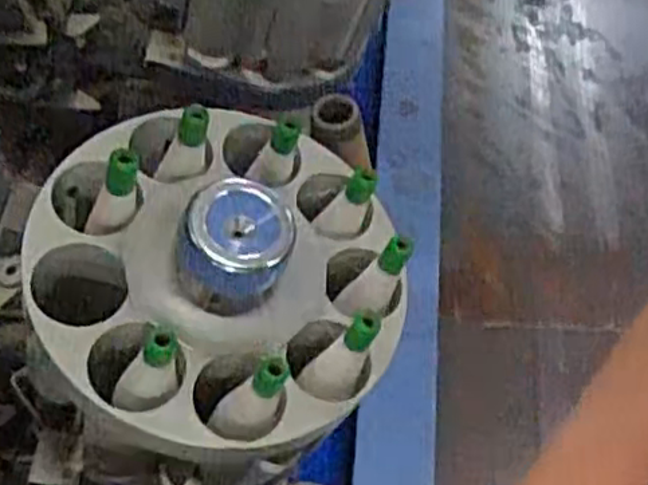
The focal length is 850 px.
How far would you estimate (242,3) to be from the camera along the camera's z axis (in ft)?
2.52

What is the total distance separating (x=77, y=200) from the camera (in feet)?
1.85

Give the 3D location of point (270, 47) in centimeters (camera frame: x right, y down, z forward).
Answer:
(-5.1, -18.8, 83.0)

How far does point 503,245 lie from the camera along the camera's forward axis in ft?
4.93

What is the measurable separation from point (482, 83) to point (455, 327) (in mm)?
713

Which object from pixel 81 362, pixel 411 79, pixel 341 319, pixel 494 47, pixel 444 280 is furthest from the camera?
pixel 494 47

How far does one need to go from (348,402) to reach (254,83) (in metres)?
0.44

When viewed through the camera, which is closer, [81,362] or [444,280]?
[81,362]

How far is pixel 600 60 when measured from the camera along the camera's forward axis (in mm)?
2034

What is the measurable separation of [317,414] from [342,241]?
128mm

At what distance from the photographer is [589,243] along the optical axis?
152.0cm

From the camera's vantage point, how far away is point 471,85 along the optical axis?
193.1 cm

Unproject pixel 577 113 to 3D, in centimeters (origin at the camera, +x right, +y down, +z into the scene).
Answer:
(58.7, -29.9, 194.7)

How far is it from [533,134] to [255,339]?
1469mm

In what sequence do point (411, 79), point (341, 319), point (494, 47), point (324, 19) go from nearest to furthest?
point (341, 319), point (324, 19), point (411, 79), point (494, 47)

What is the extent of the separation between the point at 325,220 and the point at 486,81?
1459mm

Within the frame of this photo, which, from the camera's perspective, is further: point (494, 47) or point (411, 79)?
point (494, 47)

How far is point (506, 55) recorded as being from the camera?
209.4cm

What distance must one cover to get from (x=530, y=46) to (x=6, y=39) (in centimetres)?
149.7

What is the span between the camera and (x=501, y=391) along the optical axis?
151.7cm

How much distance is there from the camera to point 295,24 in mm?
797

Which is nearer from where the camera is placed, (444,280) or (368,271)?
(368,271)

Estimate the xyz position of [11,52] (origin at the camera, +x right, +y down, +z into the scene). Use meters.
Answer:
(-0.317, -0.193, 0.894)
